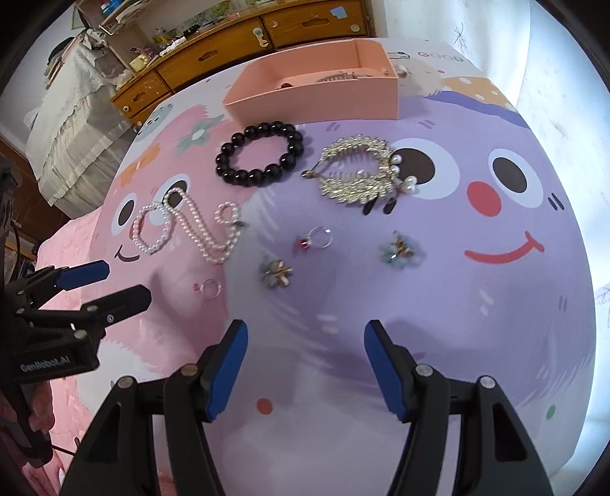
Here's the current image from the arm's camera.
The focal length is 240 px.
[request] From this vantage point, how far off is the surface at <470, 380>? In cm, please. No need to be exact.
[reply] I'd estimate 11 centimeters.
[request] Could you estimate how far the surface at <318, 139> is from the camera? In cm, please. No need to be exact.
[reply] It's roughly 20 centimeters from the lens.
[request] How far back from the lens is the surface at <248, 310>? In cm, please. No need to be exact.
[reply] About 16 centimeters.
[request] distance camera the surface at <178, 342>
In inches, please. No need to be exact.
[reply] Depth: 7 inches.
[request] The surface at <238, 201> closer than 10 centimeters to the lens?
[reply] Nope
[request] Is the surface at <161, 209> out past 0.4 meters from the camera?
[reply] Nope
